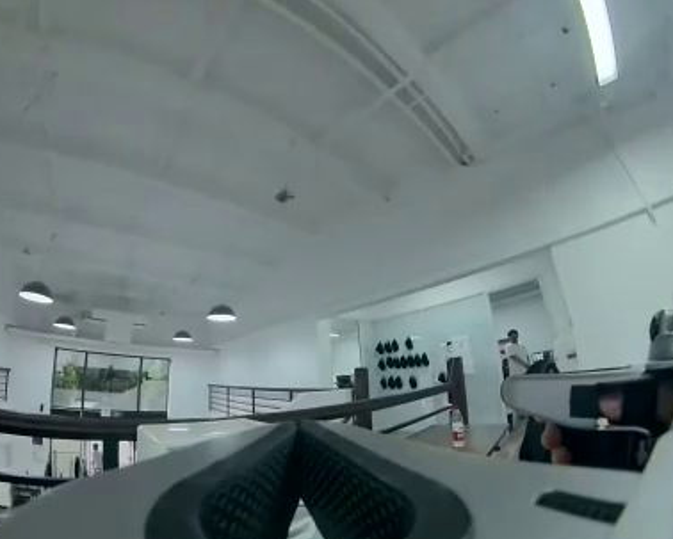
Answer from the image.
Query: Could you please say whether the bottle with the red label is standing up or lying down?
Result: The bottle is standing upright.
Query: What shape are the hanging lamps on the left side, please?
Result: The hanging lamps are dome-shaped.
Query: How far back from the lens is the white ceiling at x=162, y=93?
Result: 1.90 metres
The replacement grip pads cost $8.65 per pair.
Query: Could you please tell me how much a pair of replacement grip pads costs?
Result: $8.65 per pair
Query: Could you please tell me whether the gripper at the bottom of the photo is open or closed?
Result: It looks closed.
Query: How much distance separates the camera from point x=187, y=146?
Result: 2.49 metres
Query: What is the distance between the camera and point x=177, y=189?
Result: 2.92 metres
